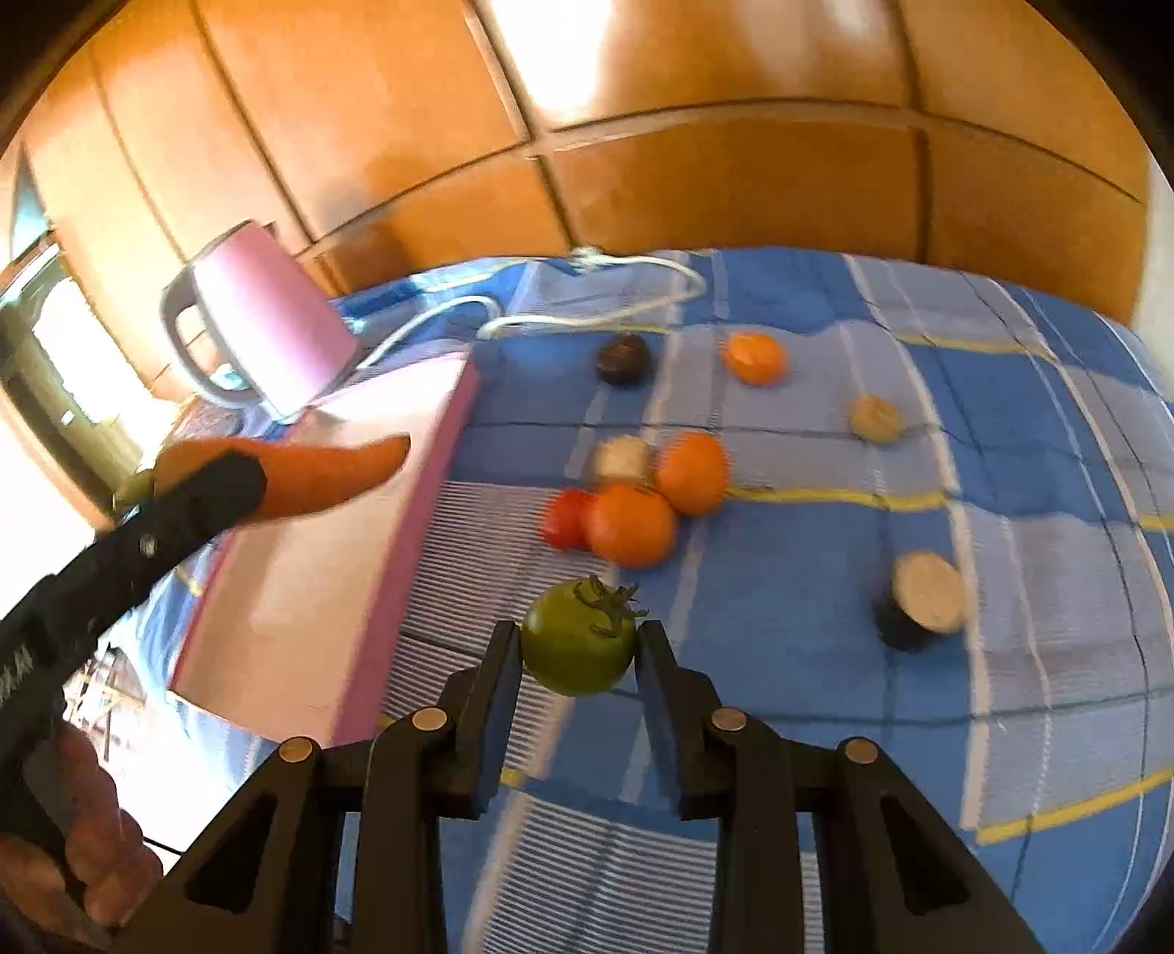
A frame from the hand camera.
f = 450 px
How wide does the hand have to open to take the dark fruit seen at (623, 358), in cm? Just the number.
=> 3.9
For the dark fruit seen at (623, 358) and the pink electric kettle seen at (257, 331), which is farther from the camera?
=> pink electric kettle
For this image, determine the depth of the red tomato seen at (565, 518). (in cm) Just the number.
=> 21.0
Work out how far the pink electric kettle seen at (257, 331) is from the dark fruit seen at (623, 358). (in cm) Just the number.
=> 38.5
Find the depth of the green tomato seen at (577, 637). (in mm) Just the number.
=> 108
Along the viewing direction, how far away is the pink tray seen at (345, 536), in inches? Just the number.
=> 10.9
